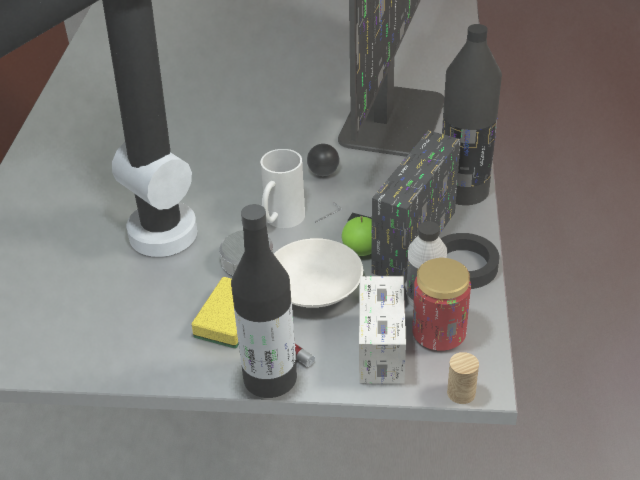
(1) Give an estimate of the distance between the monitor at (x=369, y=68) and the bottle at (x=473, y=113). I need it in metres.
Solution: 0.18 meters
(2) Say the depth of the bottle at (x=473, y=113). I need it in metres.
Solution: 1.48 meters
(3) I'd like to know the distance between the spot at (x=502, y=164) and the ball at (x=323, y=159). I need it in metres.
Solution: 1.76 meters
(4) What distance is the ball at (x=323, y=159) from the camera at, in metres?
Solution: 1.63 meters
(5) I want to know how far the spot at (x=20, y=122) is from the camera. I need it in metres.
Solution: 3.49 meters
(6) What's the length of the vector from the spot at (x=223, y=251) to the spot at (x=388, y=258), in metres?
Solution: 0.26 meters
